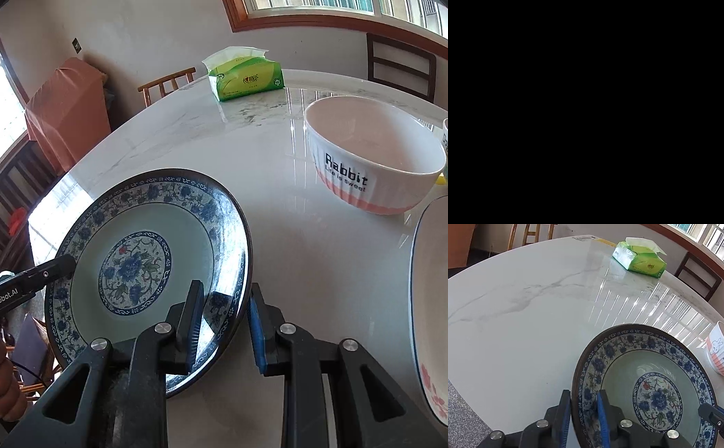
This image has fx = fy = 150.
<question>Where along the depth axis is the blue-and-white floral plate seen at 646,398, counting from the camera?</question>
<answer>About 144 mm</answer>
<question>Where along the depth axis is the white marble table seen at 510,330, counting from the camera?</question>
<answer>About 163 mm</answer>
<question>Where along the depth axis is the spot at 623,325, counting from the camera?</question>
<answer>About 175 mm</answer>
<question>Where along the depth axis is the spot at 704,340, counting from the camera?</question>
<answer>About 274 mm</answer>
<question>Where along the depth axis is the spot at 680,255, counting from the camera?</question>
<answer>About 845 mm</answer>
<question>Where along the depth axis is the spot at 558,284, counting from the camera?</question>
<answer>About 246 mm</answer>
<question>Say how far the blue-and-white floral plate seen at 646,398 is from the white marble table seen at 510,330.</question>
<answer>About 168 mm</answer>
<question>I'd like to know which is nearer the camera: the spot at 572,273 or the spot at 502,438.</question>
<answer>The spot at 502,438</answer>
